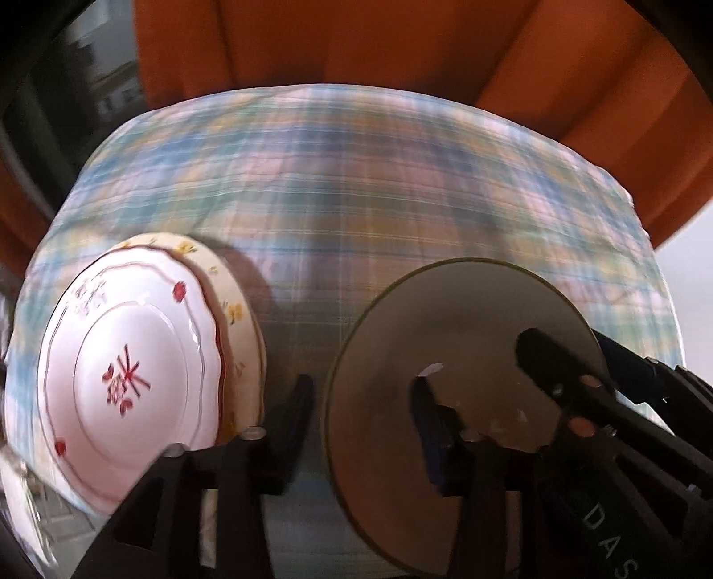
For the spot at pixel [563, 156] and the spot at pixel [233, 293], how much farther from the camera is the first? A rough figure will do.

The spot at pixel [563, 156] sits 23 cm further back.

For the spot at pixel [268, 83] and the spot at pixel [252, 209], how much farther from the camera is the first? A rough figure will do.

The spot at pixel [268, 83] sits 10 cm further back.

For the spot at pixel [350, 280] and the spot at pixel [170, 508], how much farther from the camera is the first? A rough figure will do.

The spot at pixel [350, 280] sits 16 cm further back.

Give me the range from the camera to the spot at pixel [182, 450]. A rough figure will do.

7 cm from the camera.

